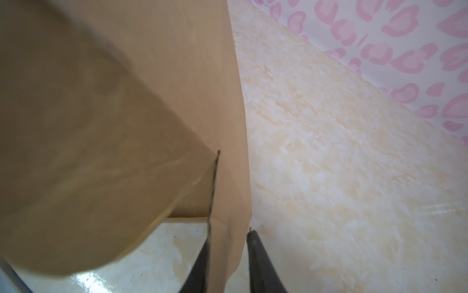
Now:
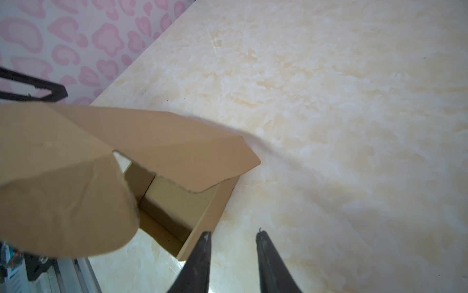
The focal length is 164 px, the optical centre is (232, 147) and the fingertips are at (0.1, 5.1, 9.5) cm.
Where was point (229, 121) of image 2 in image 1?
[253, 132]
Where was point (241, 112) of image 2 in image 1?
[265, 126]
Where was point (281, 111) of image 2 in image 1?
[298, 137]
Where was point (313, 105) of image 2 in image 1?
[321, 139]
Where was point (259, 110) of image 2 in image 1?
[281, 129]
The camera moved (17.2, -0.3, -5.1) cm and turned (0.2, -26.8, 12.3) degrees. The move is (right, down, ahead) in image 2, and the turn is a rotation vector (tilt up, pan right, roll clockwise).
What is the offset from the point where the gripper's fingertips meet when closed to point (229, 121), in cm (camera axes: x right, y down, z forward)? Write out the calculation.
Match in image 1: (253, 132)
Lens distortion: small
With the camera's turn undone = (253, 132) rotated by (-0.2, 26.8, -12.3) degrees = (337, 115)
Shift in x = 337 - 229 = 108 px
Pixels from centre = 337 - 232 = 105 px
Depth = (focal length * move right - pixels from centre * move ahead) / shift = (164 * 17.2 - 105 * (-5.1)) / 108 = (2820.8 - (-535.5)) / 108 = 3356.3 / 108 = 31.1 cm
Right of the camera ~ -0.6 cm
Down from the camera ~ -4.4 cm
Offset = (right, down, depth) - fingertips = (-0.6, -4.4, 31.1) - (0.1, 5.1, 9.5) = (-0.7, -9.5, 21.6) cm
Between the fingers? no
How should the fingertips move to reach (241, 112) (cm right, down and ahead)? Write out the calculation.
Match in image 1: (265, 126)
Lens distortion: small
With the camera's turn undone = (265, 126) rotated by (-0.2, 26.8, -12.3) degrees = (353, 104)
Shift in x = 353 - 241 = 112 px
Pixels from centre = 353 - 232 = 121 px
Depth = (focal length * move right - pixels from centre * move ahead) / shift = (164 * 17.2 - 121 * (-5.1)) / 112 = (2820.8 - (-617.1)) / 112 = 3437.9 / 112 = 30.7 cm
Right of the camera ~ 1.8 cm
Down from the camera ~ -6.0 cm
Offset = (right, down, depth) - fingertips = (1.8, -6.0, 30.7) - (0.1, 5.1, 9.5) = (1.7, -11.1, 21.2) cm
Between the fingers? no
